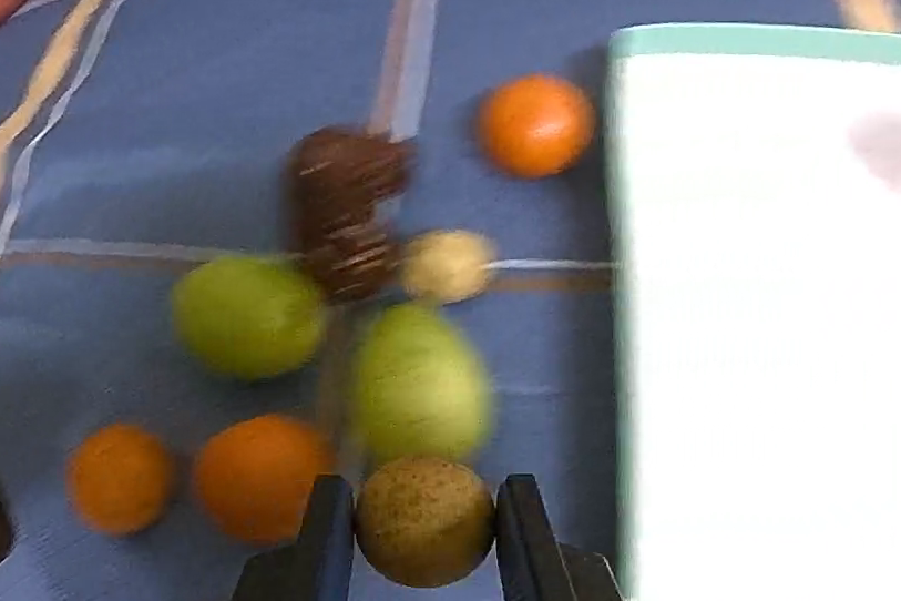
Would the lens need a shorter focus distance for the small yellow fruit at (448,262) than for the small round brown-yellow fruit at (422,507)? Answer: no
Does the small yellow fruit at (448,262) fail to be farther from the lens than the small round brown-yellow fruit at (422,507)? Answer: no
